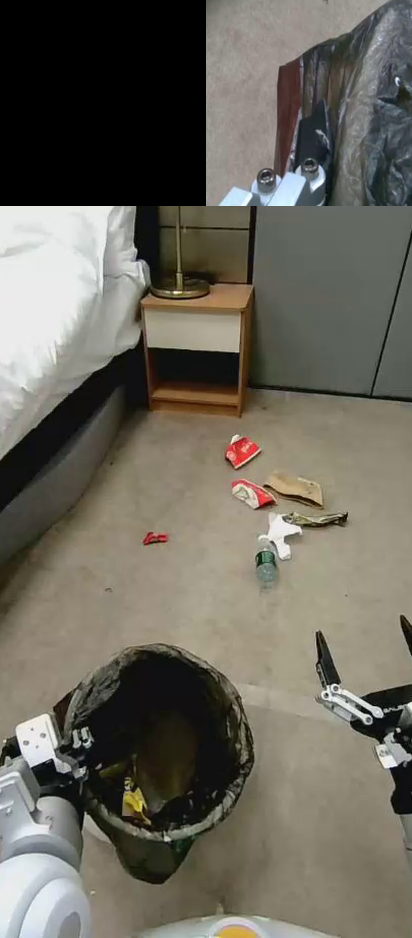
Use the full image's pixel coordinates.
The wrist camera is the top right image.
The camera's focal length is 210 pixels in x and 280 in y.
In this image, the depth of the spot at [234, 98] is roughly 443 mm.
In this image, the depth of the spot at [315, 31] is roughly 583 mm.
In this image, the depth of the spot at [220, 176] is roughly 374 mm.
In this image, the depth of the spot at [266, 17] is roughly 568 mm.
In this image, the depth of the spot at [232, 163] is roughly 388 mm.
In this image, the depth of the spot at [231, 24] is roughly 527 mm.
